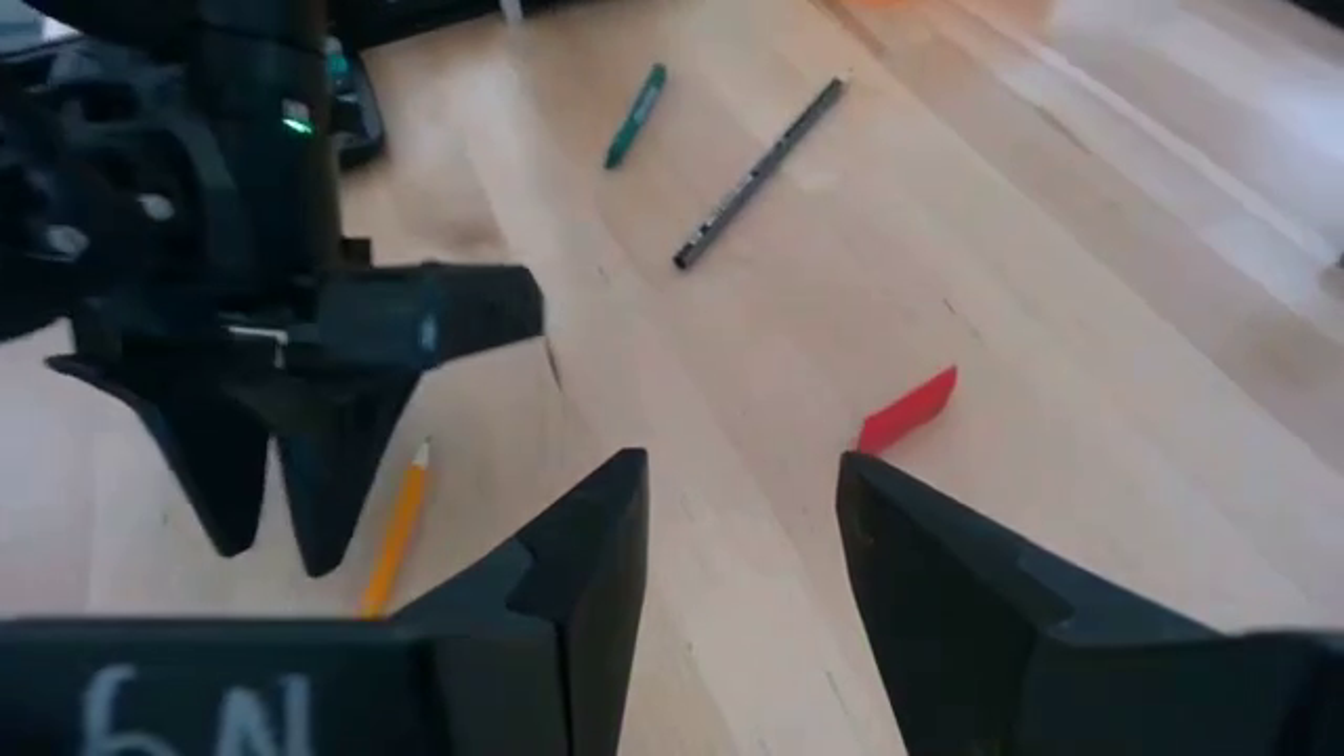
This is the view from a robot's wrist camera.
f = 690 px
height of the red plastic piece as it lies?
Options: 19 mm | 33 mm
19 mm
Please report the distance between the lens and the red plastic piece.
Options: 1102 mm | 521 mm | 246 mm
246 mm
